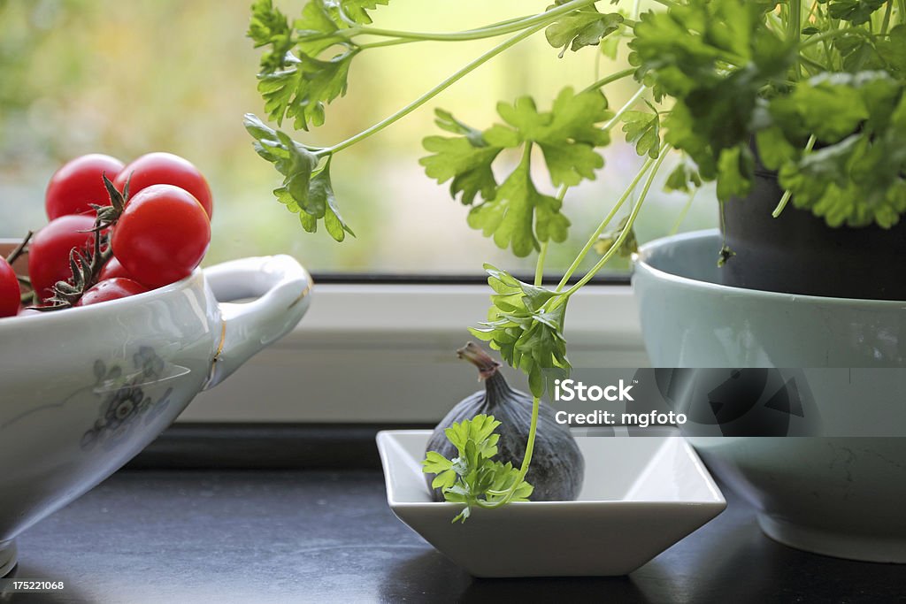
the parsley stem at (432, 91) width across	0.002 metres
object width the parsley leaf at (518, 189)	0.049 metres
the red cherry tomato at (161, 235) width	0.030 metres
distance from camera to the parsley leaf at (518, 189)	0.434 metres
